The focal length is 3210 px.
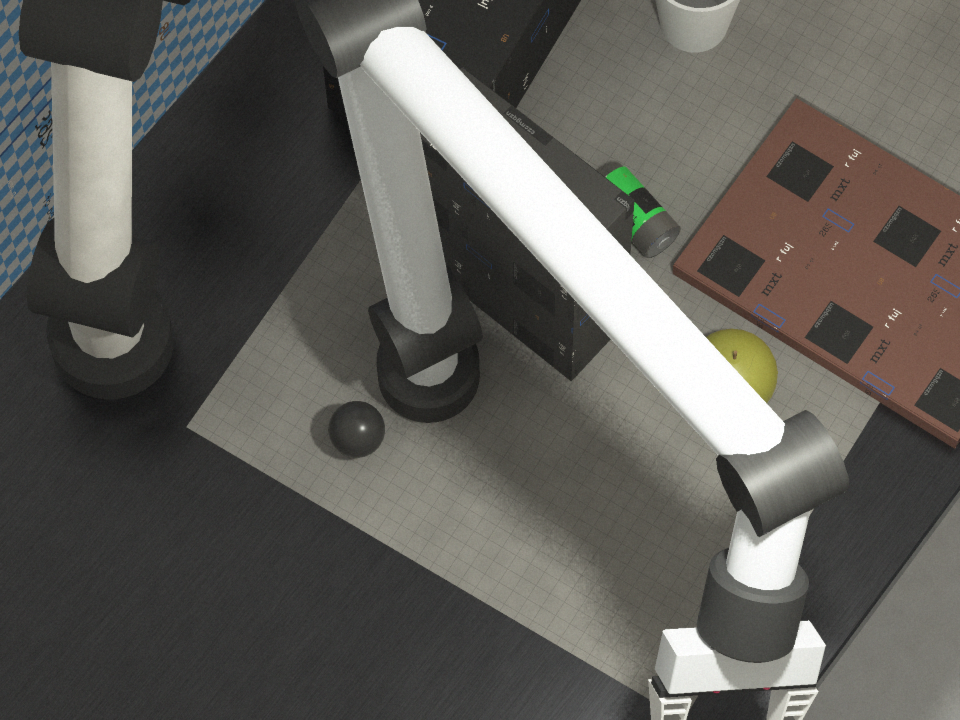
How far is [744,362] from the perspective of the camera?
2219mm

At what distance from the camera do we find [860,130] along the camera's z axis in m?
2.353

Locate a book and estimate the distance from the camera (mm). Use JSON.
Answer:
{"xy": [843, 264], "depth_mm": 2294}

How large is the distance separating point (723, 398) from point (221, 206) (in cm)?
56.7

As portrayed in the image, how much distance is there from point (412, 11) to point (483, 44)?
0.386m

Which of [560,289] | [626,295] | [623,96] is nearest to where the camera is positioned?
[626,295]

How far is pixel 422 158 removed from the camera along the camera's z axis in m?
2.025

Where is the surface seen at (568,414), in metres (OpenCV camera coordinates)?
(0.062, 0.038, 2.268)

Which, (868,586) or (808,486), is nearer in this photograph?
(808,486)

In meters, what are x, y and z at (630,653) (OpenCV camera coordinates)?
(0.103, 0.201, 2.199)

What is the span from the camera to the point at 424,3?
228.6cm

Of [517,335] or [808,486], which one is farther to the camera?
[517,335]

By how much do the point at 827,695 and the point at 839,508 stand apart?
27.62 inches

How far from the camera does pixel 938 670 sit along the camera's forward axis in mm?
2916

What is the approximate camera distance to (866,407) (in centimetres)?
226.8

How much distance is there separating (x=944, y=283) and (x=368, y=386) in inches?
16.40

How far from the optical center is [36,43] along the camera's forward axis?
78.62 inches

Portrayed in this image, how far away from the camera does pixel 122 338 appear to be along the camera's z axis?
2229mm
